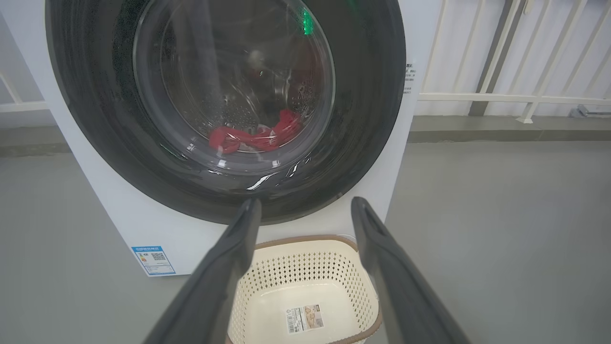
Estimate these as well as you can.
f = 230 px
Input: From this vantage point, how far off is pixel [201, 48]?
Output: 36.8 centimetres
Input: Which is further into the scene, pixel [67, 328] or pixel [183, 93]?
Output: pixel [67, 328]
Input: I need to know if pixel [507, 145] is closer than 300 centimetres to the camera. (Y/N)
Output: Y
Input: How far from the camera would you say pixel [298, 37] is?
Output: 34.3 centimetres
